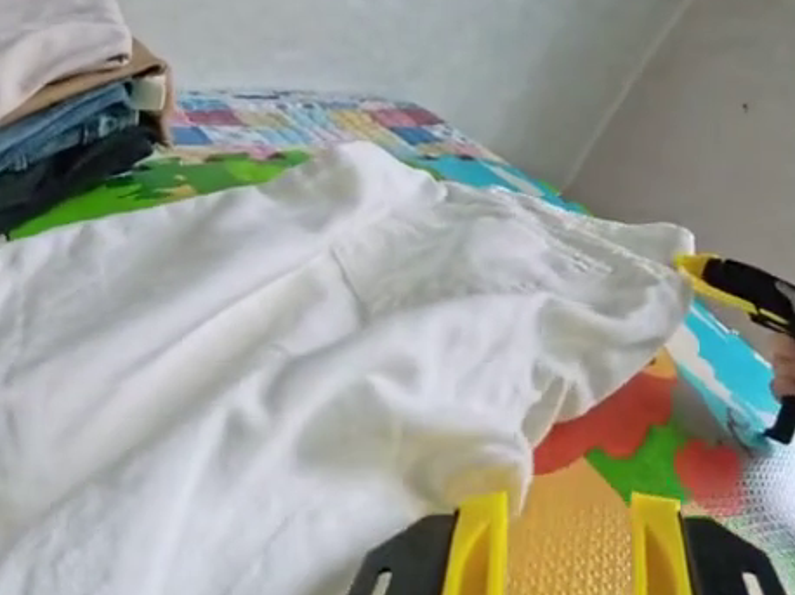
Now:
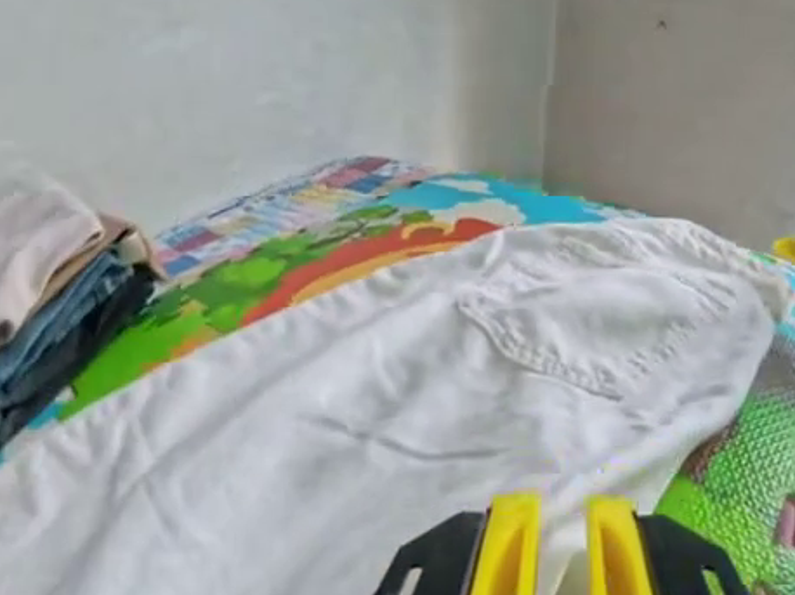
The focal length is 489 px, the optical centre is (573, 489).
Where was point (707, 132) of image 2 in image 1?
[741, 223]
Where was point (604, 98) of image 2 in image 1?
[659, 150]
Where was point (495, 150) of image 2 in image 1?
[538, 152]
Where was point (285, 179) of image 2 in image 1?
[330, 92]
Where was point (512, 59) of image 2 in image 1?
[594, 76]
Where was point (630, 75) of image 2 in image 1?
[693, 140]
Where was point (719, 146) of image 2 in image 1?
[747, 241]
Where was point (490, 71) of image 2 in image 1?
[570, 78]
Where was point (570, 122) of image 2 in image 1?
[617, 159]
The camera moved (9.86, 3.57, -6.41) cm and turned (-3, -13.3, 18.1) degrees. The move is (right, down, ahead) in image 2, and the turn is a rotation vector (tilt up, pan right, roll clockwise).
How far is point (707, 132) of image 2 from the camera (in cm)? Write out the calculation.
In image 1: (741, 223)
Lens distortion: too large to triangulate
Depth by eye ≈ 114.2 cm
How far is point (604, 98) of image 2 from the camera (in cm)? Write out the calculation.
In image 1: (659, 150)
Lens distortion: too large to triangulate
Depth by eye ≈ 120.9 cm
